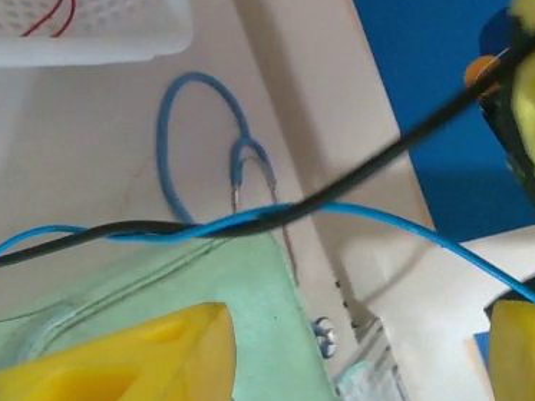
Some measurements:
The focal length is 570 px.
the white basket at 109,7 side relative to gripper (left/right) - left
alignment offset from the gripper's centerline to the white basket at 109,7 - left 21 centimeters, down 4 centimeters
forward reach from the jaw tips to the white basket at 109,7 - 39 centimeters
